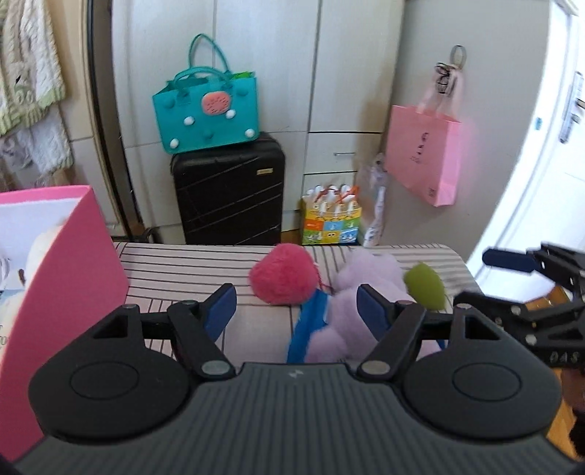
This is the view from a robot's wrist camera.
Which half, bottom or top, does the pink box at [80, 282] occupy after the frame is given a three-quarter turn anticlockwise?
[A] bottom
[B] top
B
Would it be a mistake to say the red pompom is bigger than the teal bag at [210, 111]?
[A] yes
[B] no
A
